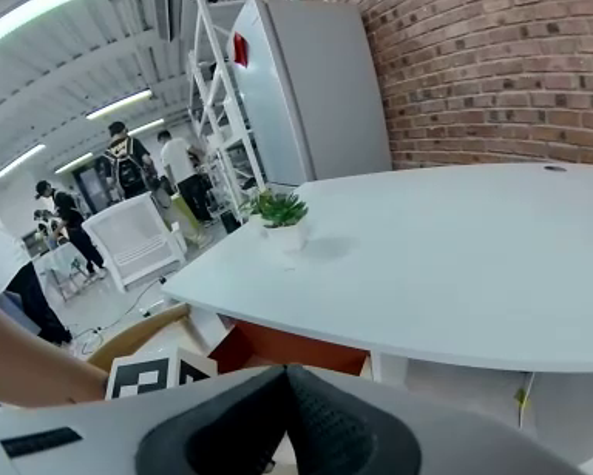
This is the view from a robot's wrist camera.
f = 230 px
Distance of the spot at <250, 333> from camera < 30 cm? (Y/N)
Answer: N
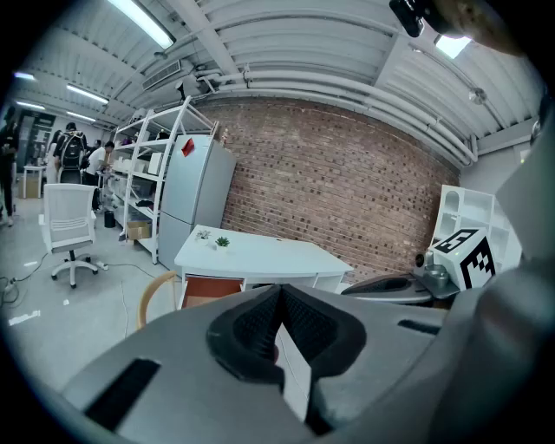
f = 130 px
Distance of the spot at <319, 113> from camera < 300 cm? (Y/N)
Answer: Y
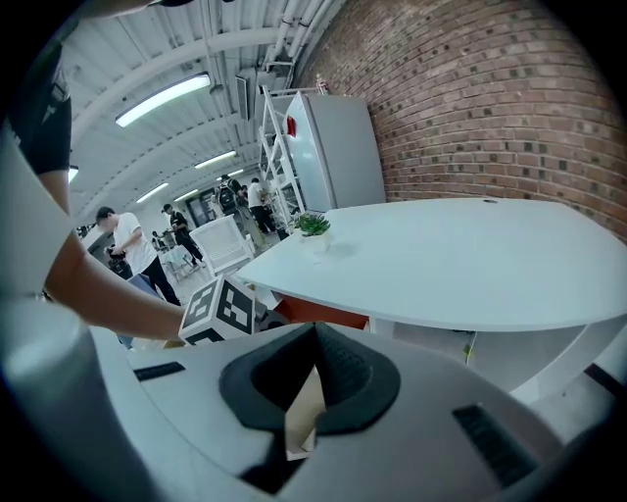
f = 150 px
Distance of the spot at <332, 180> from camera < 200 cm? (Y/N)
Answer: Y
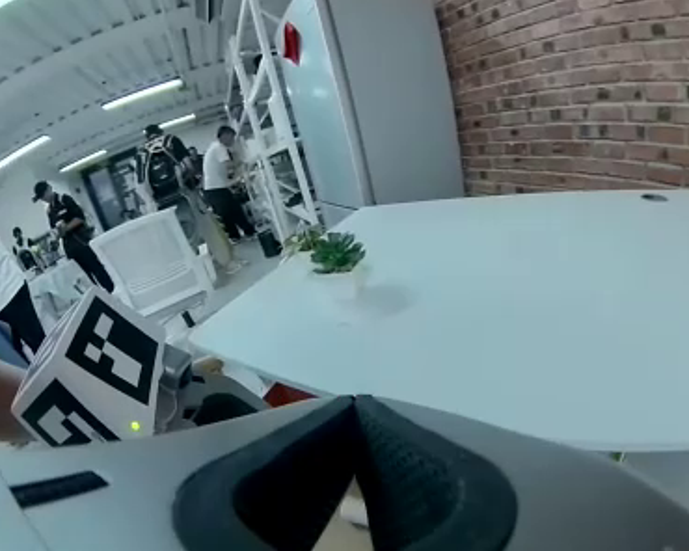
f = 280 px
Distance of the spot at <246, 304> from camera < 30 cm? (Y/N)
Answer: N
